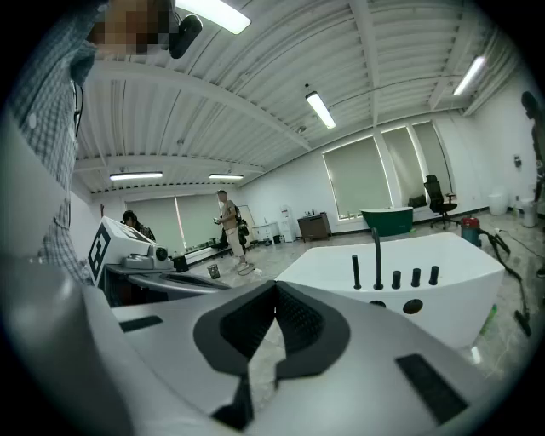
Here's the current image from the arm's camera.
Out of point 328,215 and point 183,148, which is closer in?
Between point 328,215 and point 183,148, the lens is nearest to point 183,148.
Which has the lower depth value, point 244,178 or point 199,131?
Between point 244,178 and point 199,131, the one that comes first in depth is point 199,131.
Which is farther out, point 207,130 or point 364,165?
For point 207,130 versus point 364,165, the deeper object is point 364,165.
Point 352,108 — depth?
From the viewpoint of this photo, point 352,108 is 2.1 m away.
